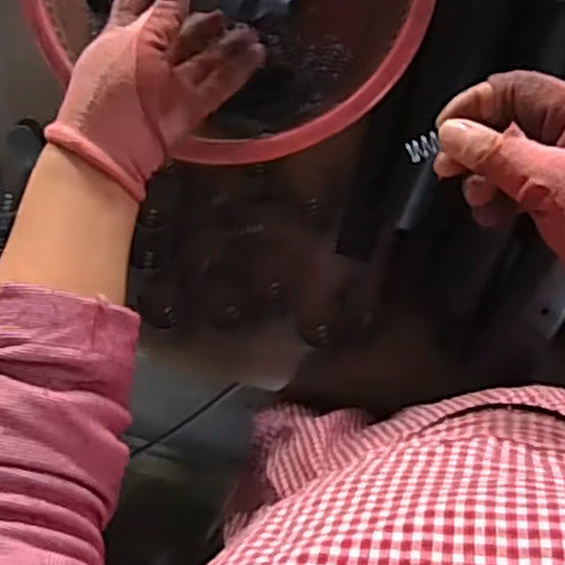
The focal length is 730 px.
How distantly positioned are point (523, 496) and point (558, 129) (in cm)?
16.8

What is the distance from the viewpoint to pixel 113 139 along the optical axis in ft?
1.317

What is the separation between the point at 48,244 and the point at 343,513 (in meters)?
0.212

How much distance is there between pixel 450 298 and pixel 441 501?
310 millimetres

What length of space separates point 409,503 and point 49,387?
18.3 cm

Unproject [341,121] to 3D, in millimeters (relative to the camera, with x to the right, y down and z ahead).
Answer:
(41, -114, 503)

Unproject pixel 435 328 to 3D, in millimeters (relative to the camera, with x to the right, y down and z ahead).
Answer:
(116, 32, 562)

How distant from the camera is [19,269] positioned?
0.384m

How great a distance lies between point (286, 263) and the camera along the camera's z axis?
589 mm

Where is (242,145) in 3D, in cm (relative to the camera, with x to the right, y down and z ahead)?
(-2.8, -9.6, 49.9)

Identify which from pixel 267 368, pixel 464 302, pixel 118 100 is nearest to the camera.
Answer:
pixel 118 100

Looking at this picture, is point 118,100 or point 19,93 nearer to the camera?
point 118,100

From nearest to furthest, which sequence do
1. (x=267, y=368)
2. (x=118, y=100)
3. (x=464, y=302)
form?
(x=118, y=100), (x=464, y=302), (x=267, y=368)

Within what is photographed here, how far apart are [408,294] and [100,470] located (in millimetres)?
285

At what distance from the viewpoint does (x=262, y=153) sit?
1.650 feet

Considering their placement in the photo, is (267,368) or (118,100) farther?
(267,368)

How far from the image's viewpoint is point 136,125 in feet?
1.331

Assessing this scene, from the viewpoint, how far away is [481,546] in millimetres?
236

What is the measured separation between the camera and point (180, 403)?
1.245m

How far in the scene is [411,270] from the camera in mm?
568

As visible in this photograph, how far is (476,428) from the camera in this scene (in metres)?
0.344

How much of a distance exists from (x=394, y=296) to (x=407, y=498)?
12.60 inches

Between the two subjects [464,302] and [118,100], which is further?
[464,302]
